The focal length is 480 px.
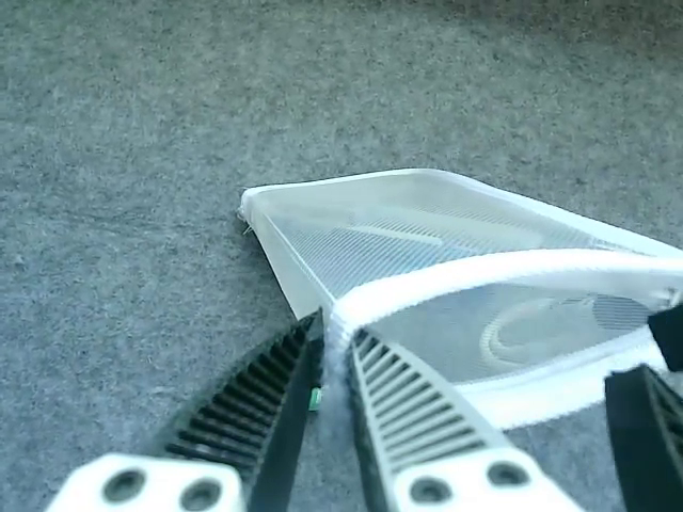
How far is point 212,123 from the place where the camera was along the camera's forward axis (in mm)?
321

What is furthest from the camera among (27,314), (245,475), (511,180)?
(511,180)

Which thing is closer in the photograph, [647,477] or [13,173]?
[647,477]

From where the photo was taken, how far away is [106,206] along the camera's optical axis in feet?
0.999

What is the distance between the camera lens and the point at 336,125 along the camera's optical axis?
1.070 ft

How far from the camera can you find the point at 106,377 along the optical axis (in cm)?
28.3

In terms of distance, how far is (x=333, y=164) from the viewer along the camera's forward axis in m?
0.319

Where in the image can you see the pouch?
(426, 229)

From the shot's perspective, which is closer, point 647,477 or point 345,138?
point 647,477

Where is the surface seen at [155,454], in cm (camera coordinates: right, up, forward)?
(-3.1, -3.3, 8.0)

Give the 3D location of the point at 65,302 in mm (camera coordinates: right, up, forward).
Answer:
(-166, -28, 291)

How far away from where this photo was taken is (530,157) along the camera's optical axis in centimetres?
32.9

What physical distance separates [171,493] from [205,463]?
0.49 inches

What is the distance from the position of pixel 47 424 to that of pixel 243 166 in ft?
0.624

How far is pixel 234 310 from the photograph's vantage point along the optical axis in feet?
0.967

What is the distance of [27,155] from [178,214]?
0.105 meters

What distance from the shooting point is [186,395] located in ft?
0.927

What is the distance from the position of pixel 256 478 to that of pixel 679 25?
17.46 inches
